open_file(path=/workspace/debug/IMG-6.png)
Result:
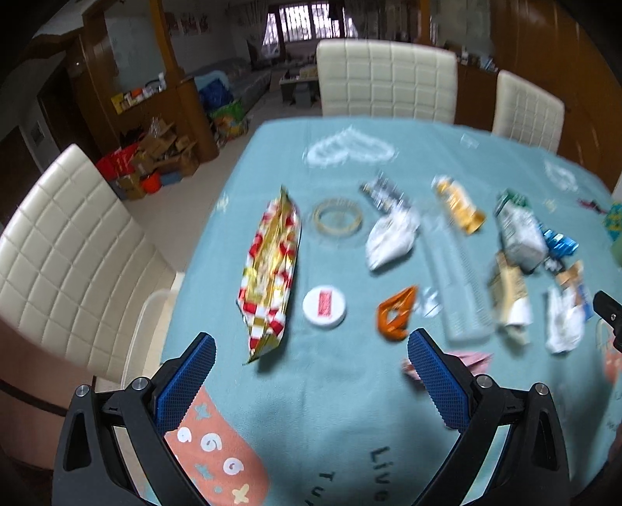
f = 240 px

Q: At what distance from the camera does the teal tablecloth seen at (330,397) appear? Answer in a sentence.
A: The distance from the camera to the teal tablecloth seen at (330,397) comes out to 17.3 cm.
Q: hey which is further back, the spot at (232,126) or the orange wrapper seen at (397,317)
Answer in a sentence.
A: Of the spot at (232,126) and the orange wrapper seen at (397,317), the one farther from the camera is the spot at (232,126).
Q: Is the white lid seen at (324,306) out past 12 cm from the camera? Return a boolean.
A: true
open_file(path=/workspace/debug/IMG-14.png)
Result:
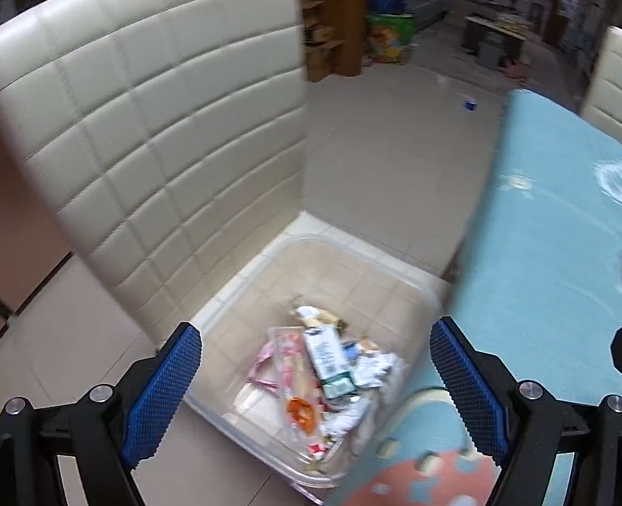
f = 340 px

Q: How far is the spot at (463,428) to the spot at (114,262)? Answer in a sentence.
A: The Euclidean distance from the spot at (463,428) to the spot at (114,262) measures 36.9 cm.
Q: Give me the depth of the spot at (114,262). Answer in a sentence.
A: The spot at (114,262) sits 33.8 cm from the camera.
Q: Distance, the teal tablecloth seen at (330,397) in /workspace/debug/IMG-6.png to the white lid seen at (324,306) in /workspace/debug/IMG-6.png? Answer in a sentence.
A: The direct distance between the teal tablecloth seen at (330,397) in /workspace/debug/IMG-6.png and the white lid seen at (324,306) in /workspace/debug/IMG-6.png works out to 8.0 cm.
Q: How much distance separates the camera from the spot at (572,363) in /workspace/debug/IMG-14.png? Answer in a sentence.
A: Along the camera's viewing axis, the spot at (572,363) in /workspace/debug/IMG-14.png is 18.9 cm out.
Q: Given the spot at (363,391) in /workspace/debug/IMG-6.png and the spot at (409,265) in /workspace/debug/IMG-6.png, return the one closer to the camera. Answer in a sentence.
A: Looking at the spot at (363,391) in /workspace/debug/IMG-6.png and the spot at (409,265) in /workspace/debug/IMG-6.png, the camera sits closer to the spot at (363,391) in /workspace/debug/IMG-6.png.
